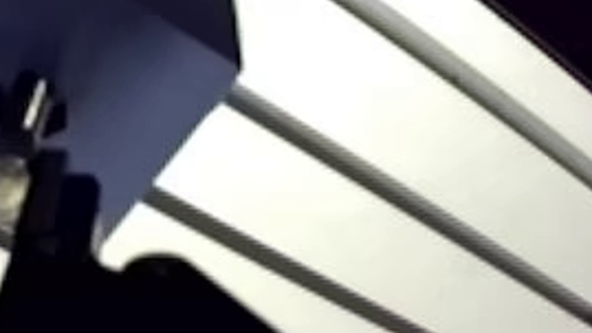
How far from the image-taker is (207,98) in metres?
0.199

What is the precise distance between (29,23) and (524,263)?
241mm

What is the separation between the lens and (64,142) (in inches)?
7.85

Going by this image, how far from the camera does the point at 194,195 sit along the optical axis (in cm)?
30.0

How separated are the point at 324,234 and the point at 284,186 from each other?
28 millimetres

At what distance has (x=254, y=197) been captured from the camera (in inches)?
11.96

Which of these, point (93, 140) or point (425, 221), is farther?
point (425, 221)

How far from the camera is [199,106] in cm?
20.0

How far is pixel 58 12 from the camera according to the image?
18.2 cm

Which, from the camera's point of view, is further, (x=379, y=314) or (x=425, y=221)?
(x=379, y=314)

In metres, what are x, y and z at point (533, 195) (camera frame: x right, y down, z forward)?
(0.092, 0.012, 0.317)

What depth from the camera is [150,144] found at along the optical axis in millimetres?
204

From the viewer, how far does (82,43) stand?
0.615ft

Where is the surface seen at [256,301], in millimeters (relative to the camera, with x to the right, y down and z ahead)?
(-15, 53, 333)

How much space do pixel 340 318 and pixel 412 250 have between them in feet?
0.144

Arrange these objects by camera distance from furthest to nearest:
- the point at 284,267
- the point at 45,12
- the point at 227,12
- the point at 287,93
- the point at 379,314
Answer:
the point at 379,314, the point at 284,267, the point at 287,93, the point at 227,12, the point at 45,12

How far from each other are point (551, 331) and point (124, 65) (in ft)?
0.828

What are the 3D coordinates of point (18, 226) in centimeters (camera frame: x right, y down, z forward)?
(-4.7, 1.1, 13.9)

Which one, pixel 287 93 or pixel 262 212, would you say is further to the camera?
pixel 262 212

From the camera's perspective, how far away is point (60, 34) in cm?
18.5

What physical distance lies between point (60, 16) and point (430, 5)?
13.0 cm

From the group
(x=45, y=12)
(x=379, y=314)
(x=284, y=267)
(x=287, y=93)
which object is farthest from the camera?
(x=379, y=314)
